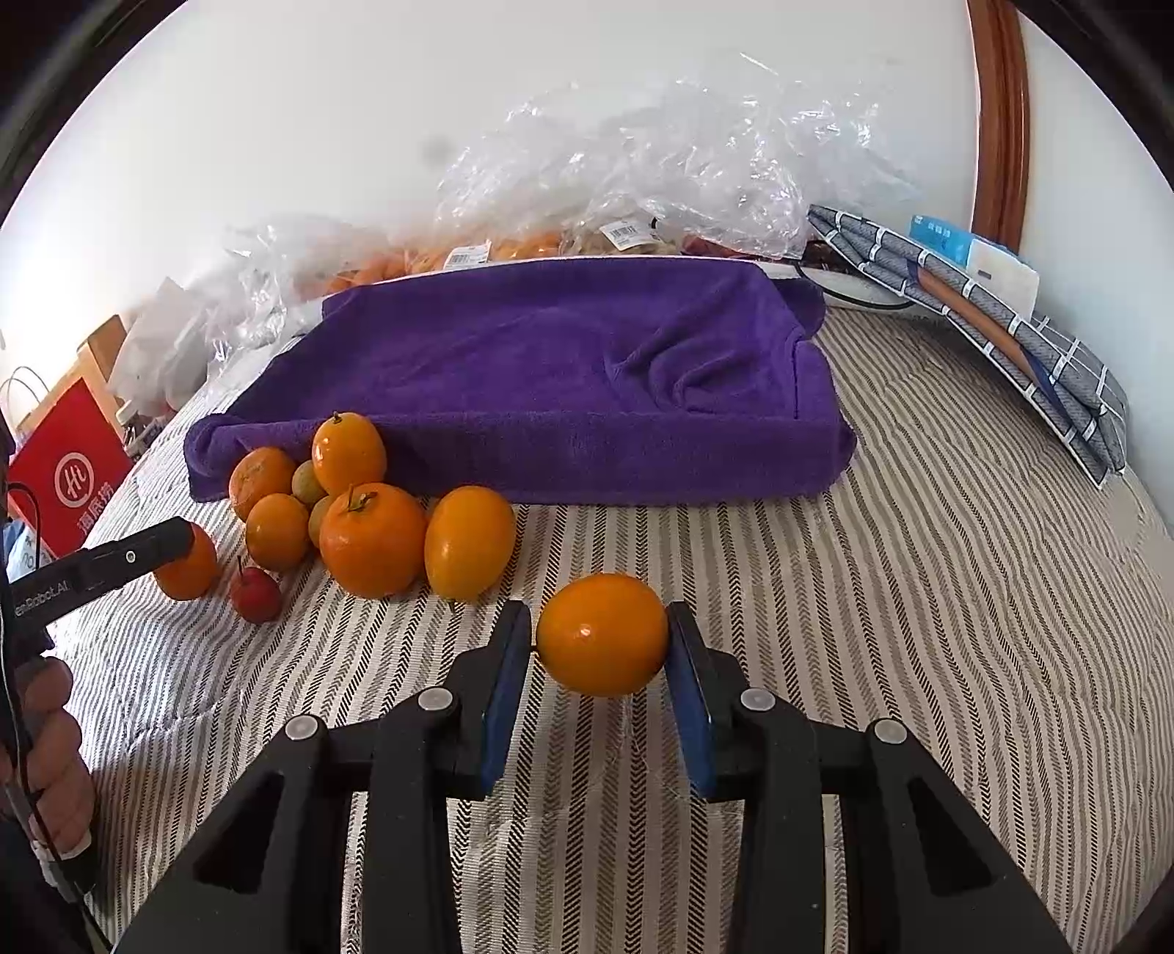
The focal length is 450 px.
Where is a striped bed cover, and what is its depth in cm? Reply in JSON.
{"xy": [963, 588], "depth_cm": 13.3}
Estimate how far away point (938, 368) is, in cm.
24.7
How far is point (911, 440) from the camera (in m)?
0.193
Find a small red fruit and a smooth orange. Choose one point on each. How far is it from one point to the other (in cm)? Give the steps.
Small red fruit: pixel (254, 591), depth ≈ 14.2 cm
Smooth orange: pixel (605, 627), depth ≈ 9.8 cm
Difference across the image ≈ 14.0 cm
Depth difference = 14.2 − 9.8 = 4.4 cm
Total distance = √(difference across the image² + depth difference²) = √(14.0² + 4.4²) = 14.7 cm
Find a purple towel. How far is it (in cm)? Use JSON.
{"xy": [617, 379], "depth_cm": 22.5}
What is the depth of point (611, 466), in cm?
16.6
